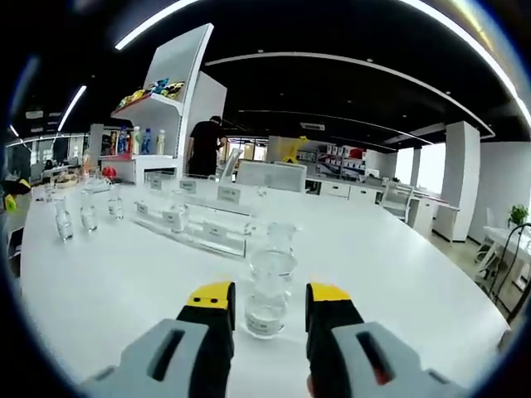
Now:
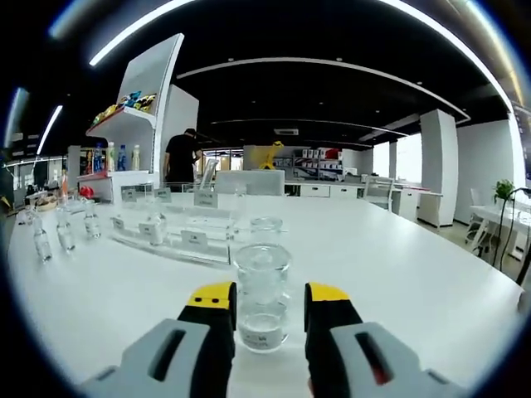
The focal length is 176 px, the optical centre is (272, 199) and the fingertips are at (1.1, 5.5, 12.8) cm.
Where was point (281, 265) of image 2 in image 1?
[287, 271]
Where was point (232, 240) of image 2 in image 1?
[250, 235]
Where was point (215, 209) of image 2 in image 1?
[236, 205]
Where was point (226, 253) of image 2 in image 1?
[243, 246]
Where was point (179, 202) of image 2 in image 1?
[203, 194]
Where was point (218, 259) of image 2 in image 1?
[234, 252]
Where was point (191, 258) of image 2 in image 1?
[209, 248]
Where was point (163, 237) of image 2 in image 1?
[184, 225]
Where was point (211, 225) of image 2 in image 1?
[232, 218]
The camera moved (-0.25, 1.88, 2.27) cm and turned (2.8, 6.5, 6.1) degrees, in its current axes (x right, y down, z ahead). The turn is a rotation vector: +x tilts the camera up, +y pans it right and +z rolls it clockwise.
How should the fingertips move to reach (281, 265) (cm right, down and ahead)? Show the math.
Same point in image 1: (287, 271)
Lens distortion: too large to triangulate
Depth by eye: about 10.3 cm
Right of the camera: about 0.5 cm
Down from the camera: about 4.1 cm
Offset = (right, down, depth) - fingertips = (0.5, 4.1, 10.3) - (1.1, 5.5, 12.8) = (-0.6, -1.4, -2.5) cm
Is that point where the fingertips would close? maybe
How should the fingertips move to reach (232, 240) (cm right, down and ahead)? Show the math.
Same point in image 1: (250, 235)
Lens distortion: small
With the camera's turn undone = (250, 235) rotated by (-2.8, -6.5, -6.1) degrees = (234, 248)
Parallax in y = 248 - 240 = 8 px, too small to triangulate
Depth by eye: about 27.4 cm
Right of the camera: about -6.5 cm
Down from the camera: about 6.6 cm
Offset = (right, down, depth) - fingertips = (-6.5, 6.6, 27.4) - (1.1, 5.5, 12.8) = (-7.6, 1.1, 14.6) cm
Is that point where the fingertips would close? no
